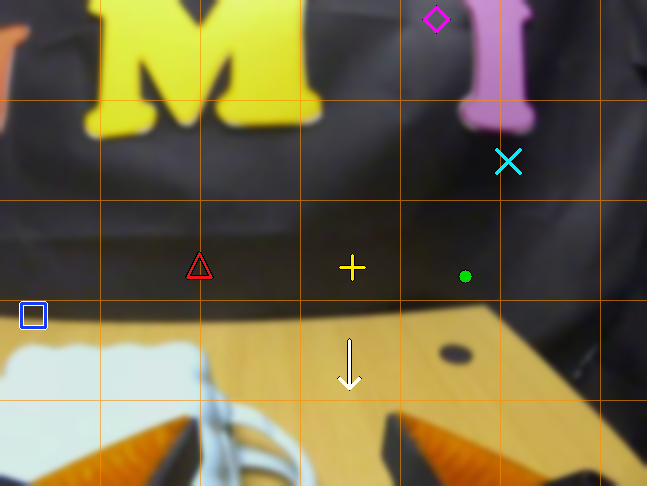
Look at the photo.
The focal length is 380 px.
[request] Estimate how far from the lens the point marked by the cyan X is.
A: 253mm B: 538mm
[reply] B
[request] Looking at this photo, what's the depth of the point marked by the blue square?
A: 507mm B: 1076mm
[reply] A
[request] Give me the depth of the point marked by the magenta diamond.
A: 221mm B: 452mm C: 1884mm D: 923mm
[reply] B
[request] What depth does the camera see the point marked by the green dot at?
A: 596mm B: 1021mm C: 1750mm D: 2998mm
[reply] A
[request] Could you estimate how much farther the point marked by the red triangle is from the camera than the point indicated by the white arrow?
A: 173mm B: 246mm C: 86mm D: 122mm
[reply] C
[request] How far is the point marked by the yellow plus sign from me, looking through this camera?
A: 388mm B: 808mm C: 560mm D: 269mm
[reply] C
